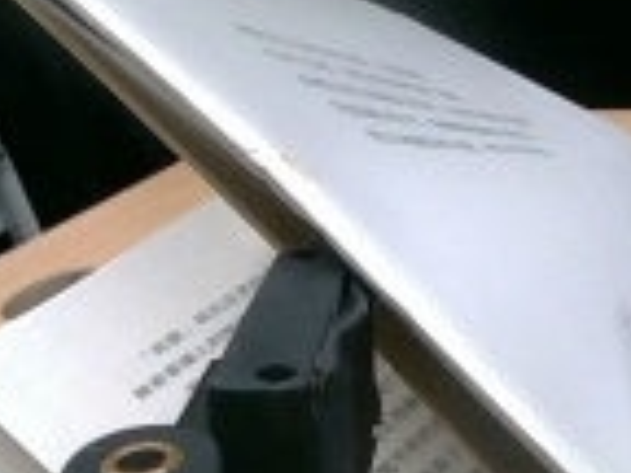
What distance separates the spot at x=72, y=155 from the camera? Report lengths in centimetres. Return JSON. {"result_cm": 237}
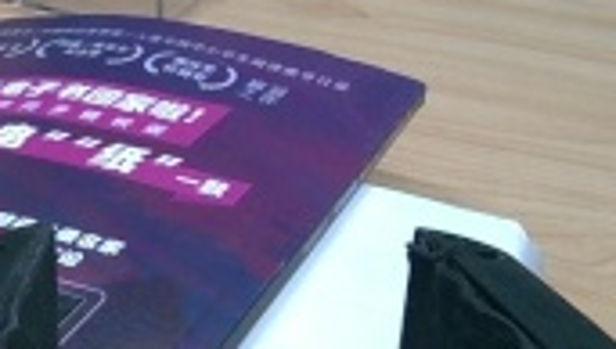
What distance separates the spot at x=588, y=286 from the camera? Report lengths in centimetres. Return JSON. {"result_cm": 24}
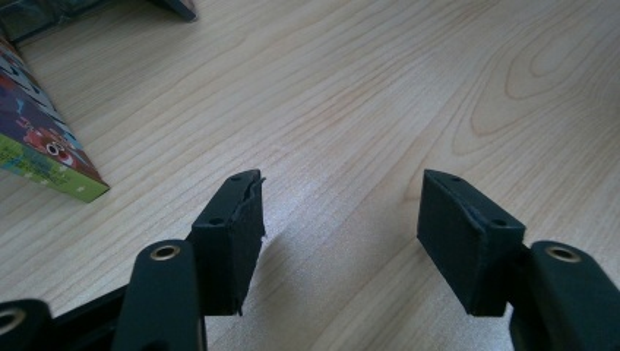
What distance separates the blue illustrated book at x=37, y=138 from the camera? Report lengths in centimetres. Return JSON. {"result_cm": 11}
